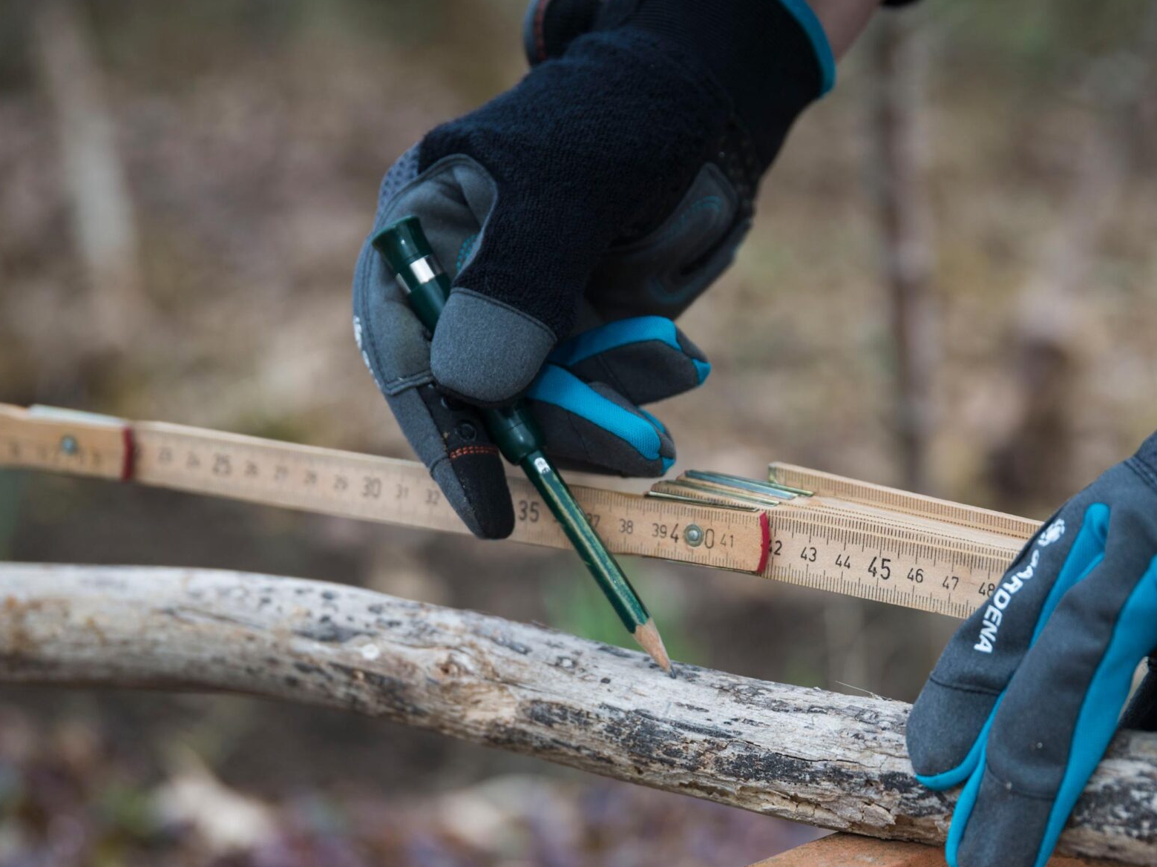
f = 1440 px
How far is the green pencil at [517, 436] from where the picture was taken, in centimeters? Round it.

roughly 40 centimeters

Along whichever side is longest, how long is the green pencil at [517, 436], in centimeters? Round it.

roughly 15 centimeters

